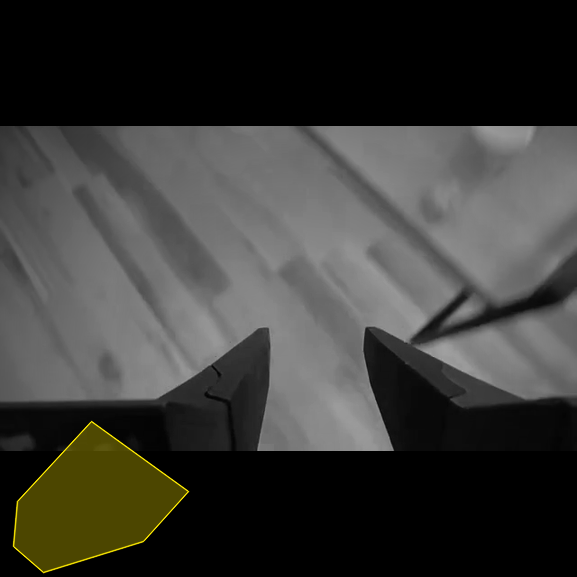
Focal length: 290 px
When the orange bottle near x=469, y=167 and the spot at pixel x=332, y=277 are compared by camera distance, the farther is the spot at pixel x=332, y=277.
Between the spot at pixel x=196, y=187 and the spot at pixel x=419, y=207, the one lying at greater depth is the spot at pixel x=196, y=187.
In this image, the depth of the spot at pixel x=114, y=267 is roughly 12.9 inches.
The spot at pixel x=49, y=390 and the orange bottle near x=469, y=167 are 15.7 inches apart.
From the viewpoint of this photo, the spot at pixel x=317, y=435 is 10.8 inches away.
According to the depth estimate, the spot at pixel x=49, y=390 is 11.4 inches from the camera.
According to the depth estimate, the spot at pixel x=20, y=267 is 13.0 inches from the camera.
